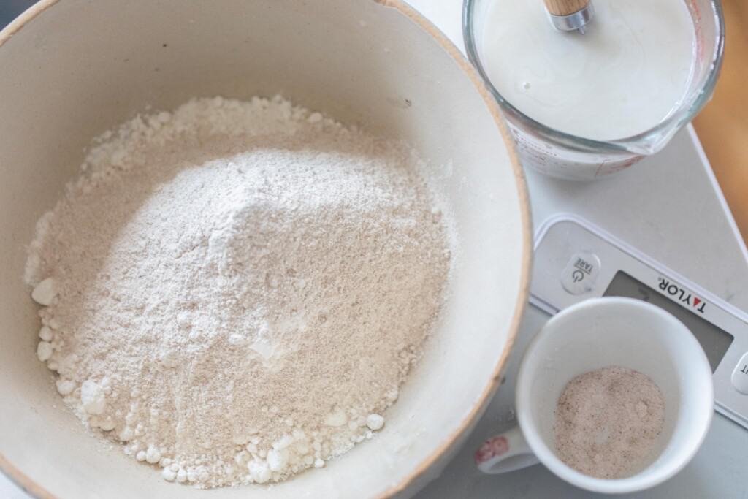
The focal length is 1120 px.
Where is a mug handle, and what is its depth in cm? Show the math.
Position in the image: (505, 454)
Edges: (475, 460), (529, 448)
Apparent span = √((529 − 475)² + (460 − 448)²) = 55 px
Real span ≈ 2.4 cm
Depth = focal length × real span / apparent span = 1120 × 2.4 / 55 = 48.9 cm
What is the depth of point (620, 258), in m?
0.530
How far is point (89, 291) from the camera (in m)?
0.509
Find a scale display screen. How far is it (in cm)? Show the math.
Position in the image: (687, 317)
Edges: (614, 277), (726, 348)
Apparent span = √((726 − 614)² + (348 − 277)²) = 133 px
Real span ≈ 6.3 cm
Depth = focal length × real span / apparent span = 1120 × 6.3 / 133 = 53.1 cm
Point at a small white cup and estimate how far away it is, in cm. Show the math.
Position in the image: (592, 351)
Edges: (475, 453), (703, 351)
Apparent span = √((703 − 475)² + (453 − 351)²) = 250 px
Real span ≈ 10.7 cm
Depth = focal length × real span / apparent span = 1120 × 10.7 / 250 = 47.9 cm
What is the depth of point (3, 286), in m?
0.495
